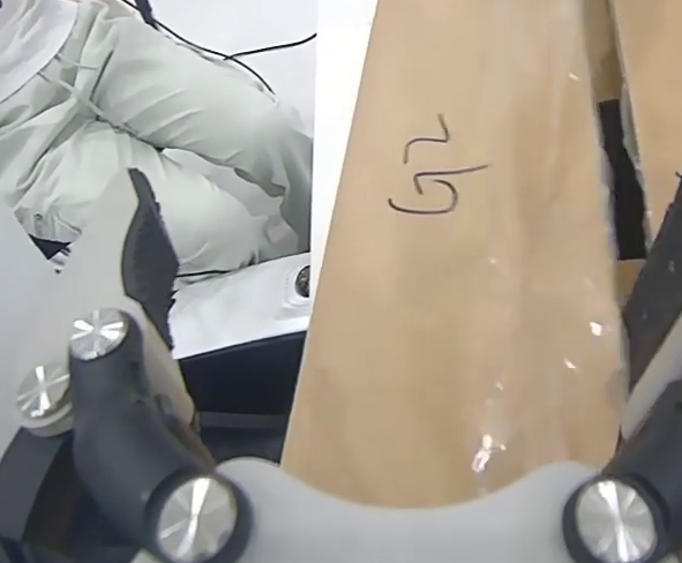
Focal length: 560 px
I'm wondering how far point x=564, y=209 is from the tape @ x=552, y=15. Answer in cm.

8.6 centimetres

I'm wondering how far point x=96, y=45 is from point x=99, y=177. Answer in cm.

21.8 centimetres

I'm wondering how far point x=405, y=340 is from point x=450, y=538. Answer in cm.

11.8 centimetres

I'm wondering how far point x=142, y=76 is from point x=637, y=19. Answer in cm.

83.9 centimetres

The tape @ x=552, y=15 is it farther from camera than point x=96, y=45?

No

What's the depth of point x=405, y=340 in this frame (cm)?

18.1 centimetres

